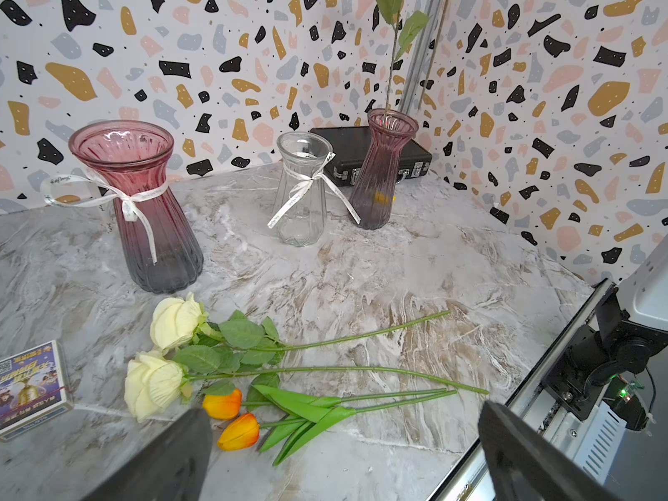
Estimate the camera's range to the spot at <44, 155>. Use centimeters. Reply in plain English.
The spot at <44, 155> lies at roughly 50.3 centimeters from the camera.
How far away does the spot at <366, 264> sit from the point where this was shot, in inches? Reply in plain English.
The spot at <366, 264> sits 21.9 inches from the camera.
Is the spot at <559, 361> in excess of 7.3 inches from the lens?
Yes.
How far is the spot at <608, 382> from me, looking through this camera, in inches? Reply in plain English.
From the lens, the spot at <608, 382> is about 17.8 inches away.
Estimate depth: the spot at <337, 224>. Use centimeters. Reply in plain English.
Along the camera's viewing axis, the spot at <337, 224> is 62.2 centimeters out.
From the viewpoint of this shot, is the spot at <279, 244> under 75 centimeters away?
Yes.
